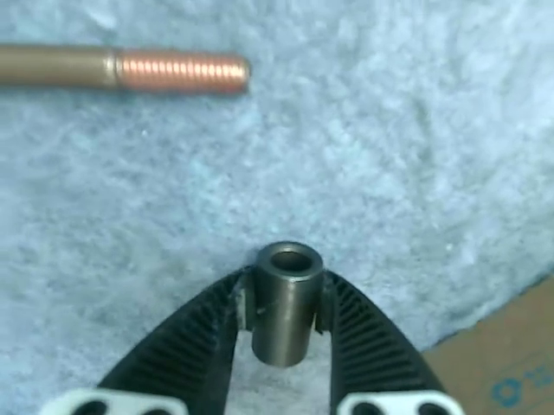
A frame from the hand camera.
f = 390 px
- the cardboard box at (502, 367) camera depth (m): 0.106
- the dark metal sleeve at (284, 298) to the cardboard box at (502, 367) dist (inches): 2.5
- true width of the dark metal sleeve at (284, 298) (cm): 1.7
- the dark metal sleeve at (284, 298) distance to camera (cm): 10.3
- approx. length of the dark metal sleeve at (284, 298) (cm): 3.8
